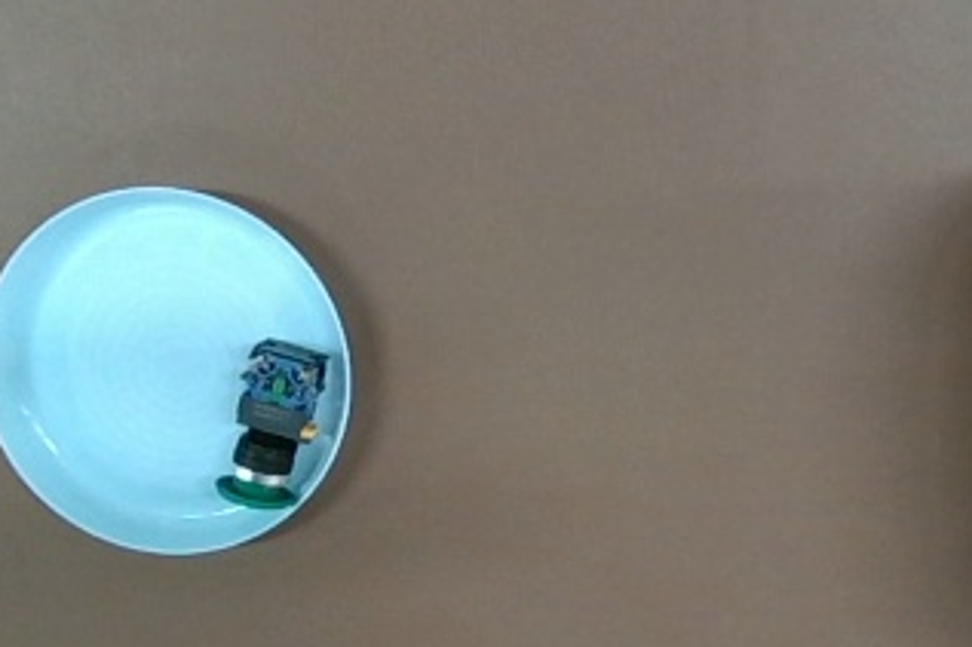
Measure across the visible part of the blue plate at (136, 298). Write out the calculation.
Physical size ~ 18.5 cm
Edges: (165, 188), (165, 553)
Size in pixels = 553 - 188 = 365 px
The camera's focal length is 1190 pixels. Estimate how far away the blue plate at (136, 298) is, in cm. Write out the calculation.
Distance = focal length * physical size / size in pixels = 1190 * 18.5 / 365 = 60.3 cm
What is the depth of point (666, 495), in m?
0.606
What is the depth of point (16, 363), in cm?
59.9
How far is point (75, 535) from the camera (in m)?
0.621
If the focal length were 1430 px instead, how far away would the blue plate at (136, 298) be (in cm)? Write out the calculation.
Distance = focal length * physical size / size in pixels = 1430 * 18.5 / 365 = 72.5 cm
